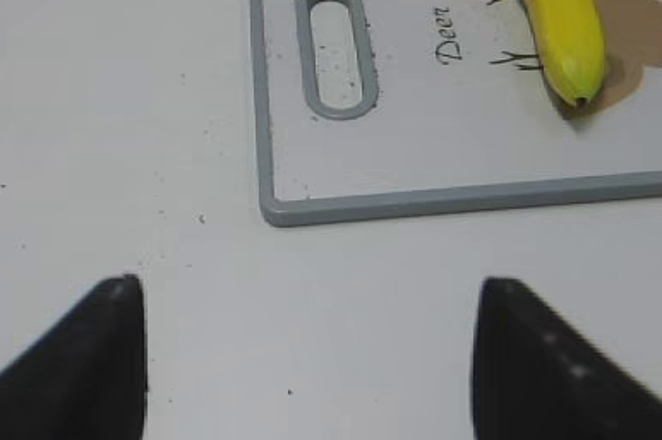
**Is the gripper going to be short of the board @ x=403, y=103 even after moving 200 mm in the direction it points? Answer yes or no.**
Yes

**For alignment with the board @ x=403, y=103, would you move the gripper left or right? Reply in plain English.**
The board @ x=403, y=103 lies to the gripper's right.

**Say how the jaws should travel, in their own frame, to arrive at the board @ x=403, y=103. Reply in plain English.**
Go 54 mm right, 75 mm down and 317 mm forward.

